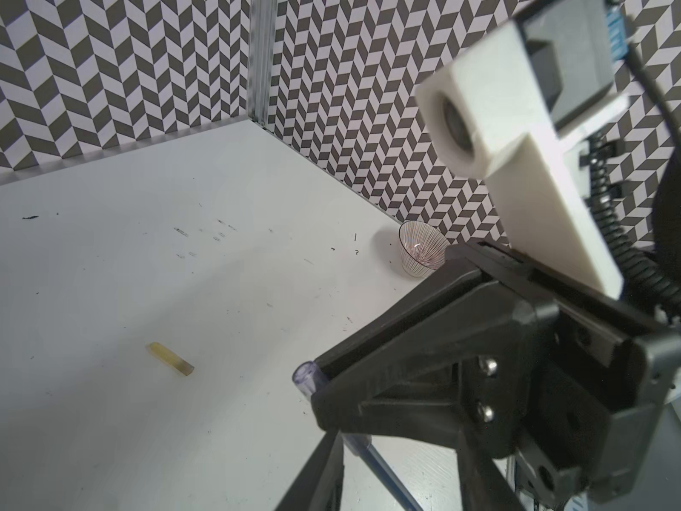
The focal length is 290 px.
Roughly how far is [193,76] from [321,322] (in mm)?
466

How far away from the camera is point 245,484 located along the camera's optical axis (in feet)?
0.897

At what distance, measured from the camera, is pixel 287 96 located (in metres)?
0.675

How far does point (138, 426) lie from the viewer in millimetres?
288

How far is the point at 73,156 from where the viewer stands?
47.6cm

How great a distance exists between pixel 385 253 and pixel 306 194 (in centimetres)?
18.4

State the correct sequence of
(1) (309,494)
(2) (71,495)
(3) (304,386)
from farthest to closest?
(2) (71,495)
(3) (304,386)
(1) (309,494)

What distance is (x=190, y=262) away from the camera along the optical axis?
0.417m

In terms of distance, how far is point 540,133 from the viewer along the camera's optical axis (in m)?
0.073

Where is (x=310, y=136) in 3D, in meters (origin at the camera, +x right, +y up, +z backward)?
(-0.059, 0.253, -0.692)

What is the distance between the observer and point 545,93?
7.2cm

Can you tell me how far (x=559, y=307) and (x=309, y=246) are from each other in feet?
1.408

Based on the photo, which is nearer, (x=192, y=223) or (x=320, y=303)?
(x=320, y=303)

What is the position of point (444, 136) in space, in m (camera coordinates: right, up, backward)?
(0.033, 0.035, -0.088)

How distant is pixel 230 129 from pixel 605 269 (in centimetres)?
67.8

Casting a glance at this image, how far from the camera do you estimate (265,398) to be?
1.069 feet

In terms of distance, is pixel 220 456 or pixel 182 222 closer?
pixel 220 456

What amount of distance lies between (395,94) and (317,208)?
253 mm

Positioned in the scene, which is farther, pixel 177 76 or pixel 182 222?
pixel 177 76

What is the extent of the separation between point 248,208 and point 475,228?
1.495ft

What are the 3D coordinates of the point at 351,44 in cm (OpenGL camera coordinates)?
(2.8, 36.0, -55.3)

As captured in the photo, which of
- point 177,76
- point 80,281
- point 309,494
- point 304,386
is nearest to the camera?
point 309,494

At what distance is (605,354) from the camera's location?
69 millimetres
